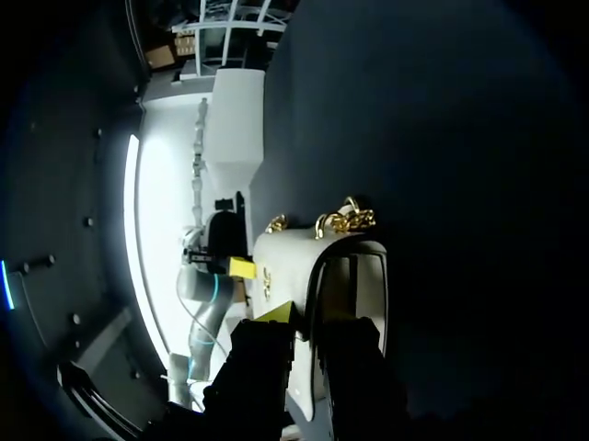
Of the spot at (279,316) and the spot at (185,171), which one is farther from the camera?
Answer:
the spot at (185,171)
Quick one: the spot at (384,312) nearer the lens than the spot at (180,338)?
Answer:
yes
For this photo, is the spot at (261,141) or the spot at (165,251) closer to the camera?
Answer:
the spot at (261,141)
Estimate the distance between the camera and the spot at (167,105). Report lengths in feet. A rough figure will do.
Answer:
~7 feet
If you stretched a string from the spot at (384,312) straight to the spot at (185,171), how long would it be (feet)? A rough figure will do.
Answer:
~10 feet
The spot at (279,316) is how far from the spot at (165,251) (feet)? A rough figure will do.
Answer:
~10 feet
